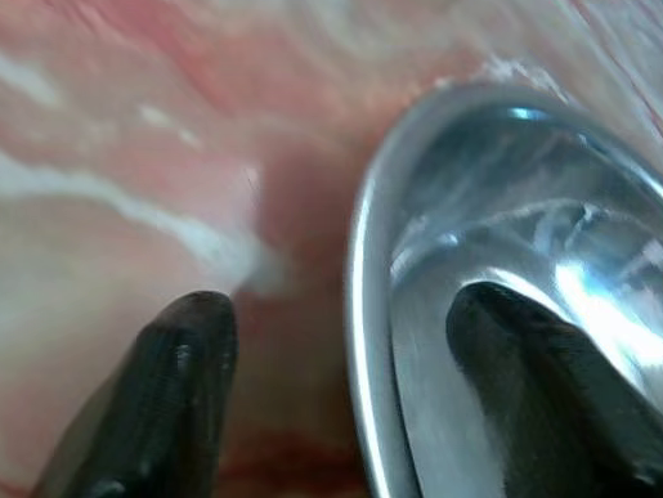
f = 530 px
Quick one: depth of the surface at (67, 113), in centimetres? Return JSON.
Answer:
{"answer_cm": 12.2}
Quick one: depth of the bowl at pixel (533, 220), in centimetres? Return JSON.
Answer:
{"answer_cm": 18.0}
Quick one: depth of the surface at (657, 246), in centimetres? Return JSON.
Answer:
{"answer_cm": 18.1}
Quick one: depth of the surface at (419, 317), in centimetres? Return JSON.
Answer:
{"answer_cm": 14.5}
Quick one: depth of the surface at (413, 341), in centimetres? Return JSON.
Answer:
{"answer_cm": 14.1}
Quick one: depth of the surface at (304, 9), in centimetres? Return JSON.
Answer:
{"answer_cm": 19.6}
